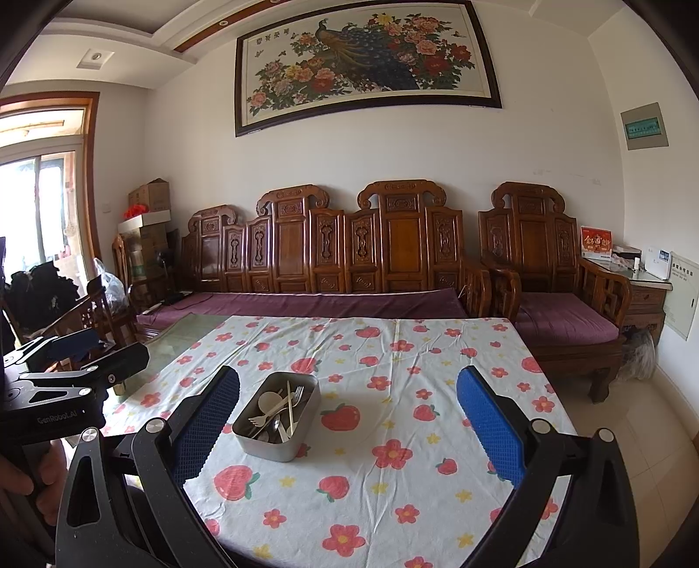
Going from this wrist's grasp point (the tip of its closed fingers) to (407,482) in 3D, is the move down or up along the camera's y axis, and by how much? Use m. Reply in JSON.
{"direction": "down", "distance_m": 0.261}

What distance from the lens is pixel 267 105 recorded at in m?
1.48

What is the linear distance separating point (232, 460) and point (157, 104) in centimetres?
303.6

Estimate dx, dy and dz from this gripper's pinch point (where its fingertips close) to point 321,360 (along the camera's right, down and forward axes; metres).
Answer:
(-0.074, 0.144, 0.594)

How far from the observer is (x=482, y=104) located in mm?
1173

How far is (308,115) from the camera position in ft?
4.76

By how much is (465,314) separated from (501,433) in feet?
3.84

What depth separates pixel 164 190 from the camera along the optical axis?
183.8 cm

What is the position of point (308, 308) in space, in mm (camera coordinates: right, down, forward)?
(-203, 71, 1380)

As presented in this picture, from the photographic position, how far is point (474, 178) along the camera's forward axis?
136.5 cm

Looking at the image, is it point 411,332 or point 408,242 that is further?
point 408,242

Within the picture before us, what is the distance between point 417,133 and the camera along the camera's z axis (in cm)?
136.2

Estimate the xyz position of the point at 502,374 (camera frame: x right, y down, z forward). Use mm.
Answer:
(381, 196, 566)

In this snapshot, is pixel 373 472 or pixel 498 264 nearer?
pixel 373 472

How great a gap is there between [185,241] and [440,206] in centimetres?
193.7

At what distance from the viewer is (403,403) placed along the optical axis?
0.53m

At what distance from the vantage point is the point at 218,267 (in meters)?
1.85

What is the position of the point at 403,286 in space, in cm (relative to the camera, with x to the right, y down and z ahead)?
(32.1, -4.6, 152.8)

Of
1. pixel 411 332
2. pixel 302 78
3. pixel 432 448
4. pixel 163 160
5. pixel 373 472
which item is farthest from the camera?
pixel 163 160

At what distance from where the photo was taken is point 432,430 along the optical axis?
448 millimetres

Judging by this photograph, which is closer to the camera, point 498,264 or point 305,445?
point 305,445

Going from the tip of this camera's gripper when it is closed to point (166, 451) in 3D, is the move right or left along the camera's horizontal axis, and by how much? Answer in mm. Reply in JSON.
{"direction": "left", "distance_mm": 59}

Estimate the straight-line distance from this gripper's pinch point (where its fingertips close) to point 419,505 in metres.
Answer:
0.34

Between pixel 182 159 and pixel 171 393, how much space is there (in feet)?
6.80

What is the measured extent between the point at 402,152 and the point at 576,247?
1.24 meters

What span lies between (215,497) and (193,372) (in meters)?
0.45

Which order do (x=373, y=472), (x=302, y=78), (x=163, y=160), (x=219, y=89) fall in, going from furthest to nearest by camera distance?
(x=163, y=160)
(x=219, y=89)
(x=302, y=78)
(x=373, y=472)
